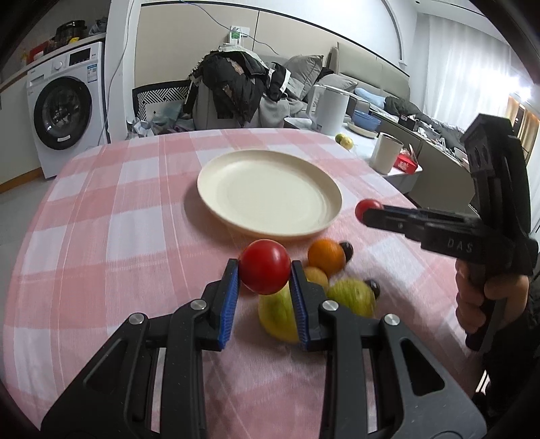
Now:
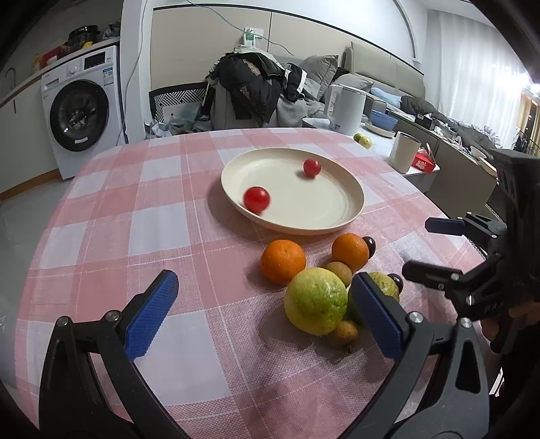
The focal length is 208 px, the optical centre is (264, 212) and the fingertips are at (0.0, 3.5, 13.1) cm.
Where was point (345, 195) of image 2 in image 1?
[323, 197]
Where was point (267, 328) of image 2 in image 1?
[242, 335]
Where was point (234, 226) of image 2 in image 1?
[209, 230]
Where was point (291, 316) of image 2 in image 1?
[265, 324]
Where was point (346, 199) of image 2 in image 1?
[324, 202]
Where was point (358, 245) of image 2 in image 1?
[334, 250]
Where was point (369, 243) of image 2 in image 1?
[346, 248]
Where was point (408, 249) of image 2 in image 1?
[387, 252]
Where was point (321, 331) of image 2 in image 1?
[295, 338]
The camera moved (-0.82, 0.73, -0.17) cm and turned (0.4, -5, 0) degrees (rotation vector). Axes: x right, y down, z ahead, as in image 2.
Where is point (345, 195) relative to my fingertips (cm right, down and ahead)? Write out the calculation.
Same point in image 1: (323, 197)
Lens distortion: small
Without the rotation = (323, 197) rotated by (-0.4, 5, 0) degrees = (343, 198)
Disparity in y = 198 − 195 = 3 px, too small to triangulate
Depth ≈ 33.5 cm
Right of the camera ≈ 13.7 cm
Down from the camera ≈ -3.0 cm
From the fingertips = (right, down, depth) − fingertips = (13.7, -3.0, 33.5) − (0.0, 3.5, 13.1) = (13.7, -6.5, 20.4) cm
Between the fingers? no
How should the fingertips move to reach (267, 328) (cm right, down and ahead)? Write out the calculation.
Same point in image 1: (242, 335)
Lens distortion: too large to triangulate
Depth ≈ 17.1 cm
Right of the camera ≈ 0.3 cm
Down from the camera ≈ 10.7 cm
From the fingertips = (right, down, depth) − fingertips = (0.3, 10.7, 17.1) − (0.0, 3.5, 13.1) = (0.3, 7.2, 4.0) cm
Between the fingers? no
